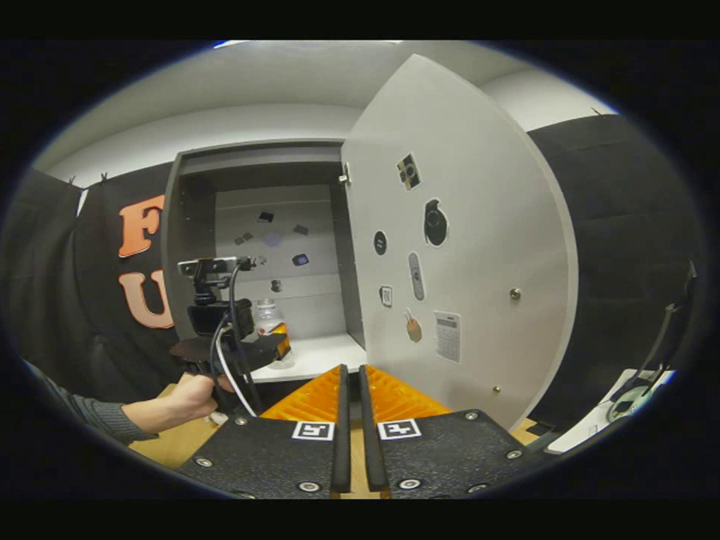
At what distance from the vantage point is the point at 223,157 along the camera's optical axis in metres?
0.44

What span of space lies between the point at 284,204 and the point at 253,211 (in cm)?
11.6

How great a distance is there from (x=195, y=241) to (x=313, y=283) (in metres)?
0.46

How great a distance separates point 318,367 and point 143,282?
2.711ft

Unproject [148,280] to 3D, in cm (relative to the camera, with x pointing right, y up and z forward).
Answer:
(-86.3, -4.0, 69.1)

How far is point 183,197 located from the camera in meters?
0.41

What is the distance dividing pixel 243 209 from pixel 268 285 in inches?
12.56

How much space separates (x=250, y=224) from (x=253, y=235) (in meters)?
0.04

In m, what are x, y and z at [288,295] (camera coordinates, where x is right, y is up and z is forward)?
(-0.259, -0.103, 0.832)

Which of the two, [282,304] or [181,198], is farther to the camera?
[282,304]

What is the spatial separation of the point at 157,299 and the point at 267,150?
0.79m

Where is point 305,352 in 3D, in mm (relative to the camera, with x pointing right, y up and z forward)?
(-169, -295, 694)

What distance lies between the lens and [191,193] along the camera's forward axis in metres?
0.46

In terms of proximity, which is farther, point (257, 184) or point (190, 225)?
point (257, 184)

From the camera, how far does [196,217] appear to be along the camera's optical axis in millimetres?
508

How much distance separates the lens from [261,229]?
2.540ft

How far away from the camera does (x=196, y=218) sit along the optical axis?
1.664 feet

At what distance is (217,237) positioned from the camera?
705 mm

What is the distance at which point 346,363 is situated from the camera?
1.905ft

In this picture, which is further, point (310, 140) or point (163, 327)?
point (163, 327)

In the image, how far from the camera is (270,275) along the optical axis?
2.630 ft
